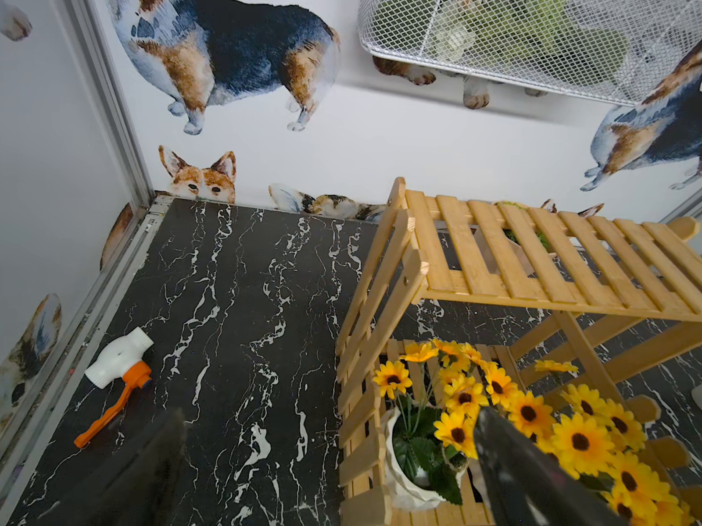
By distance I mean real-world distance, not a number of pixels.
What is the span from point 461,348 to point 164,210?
0.570m

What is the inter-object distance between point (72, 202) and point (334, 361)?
1.471ft

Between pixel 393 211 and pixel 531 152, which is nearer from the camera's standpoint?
pixel 393 211

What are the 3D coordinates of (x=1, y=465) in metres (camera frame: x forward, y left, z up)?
(0.316, 0.404, -0.220)

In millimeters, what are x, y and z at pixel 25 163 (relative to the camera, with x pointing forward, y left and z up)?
(325, 394, 113)

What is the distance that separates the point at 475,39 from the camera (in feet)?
1.134

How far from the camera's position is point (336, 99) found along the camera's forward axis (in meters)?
0.494

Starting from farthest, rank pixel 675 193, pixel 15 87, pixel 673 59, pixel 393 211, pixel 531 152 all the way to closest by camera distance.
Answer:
pixel 675 193, pixel 531 152, pixel 673 59, pixel 15 87, pixel 393 211

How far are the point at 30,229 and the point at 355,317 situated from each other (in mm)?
424

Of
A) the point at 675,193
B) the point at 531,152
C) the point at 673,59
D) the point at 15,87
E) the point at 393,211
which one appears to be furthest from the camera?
the point at 675,193

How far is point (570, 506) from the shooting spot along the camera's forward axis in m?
0.067

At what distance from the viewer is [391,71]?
1.551 feet

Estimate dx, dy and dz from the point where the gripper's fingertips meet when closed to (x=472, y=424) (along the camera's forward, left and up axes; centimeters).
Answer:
(16.5, -10.9, -8.0)

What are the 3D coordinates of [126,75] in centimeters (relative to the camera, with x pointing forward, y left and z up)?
(43.5, 35.5, 27.8)

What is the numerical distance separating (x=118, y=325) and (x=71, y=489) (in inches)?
7.17

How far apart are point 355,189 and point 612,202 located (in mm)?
596

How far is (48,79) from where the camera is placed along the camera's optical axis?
343mm

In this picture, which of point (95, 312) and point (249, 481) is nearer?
point (249, 481)

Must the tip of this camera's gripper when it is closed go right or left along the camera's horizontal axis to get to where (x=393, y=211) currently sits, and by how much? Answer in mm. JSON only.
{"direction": "right", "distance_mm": 42}

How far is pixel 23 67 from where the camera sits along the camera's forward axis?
311mm

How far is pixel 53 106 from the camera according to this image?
1.169 feet

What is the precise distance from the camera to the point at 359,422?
30.3cm

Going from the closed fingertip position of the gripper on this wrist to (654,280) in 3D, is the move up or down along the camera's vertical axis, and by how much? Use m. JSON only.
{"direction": "up", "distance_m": 0.036}

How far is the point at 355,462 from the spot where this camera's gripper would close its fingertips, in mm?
245

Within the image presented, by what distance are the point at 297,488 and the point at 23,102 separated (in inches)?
20.90

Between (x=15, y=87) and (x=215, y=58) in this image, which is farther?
(x=215, y=58)

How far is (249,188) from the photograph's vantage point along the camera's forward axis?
0.600 meters
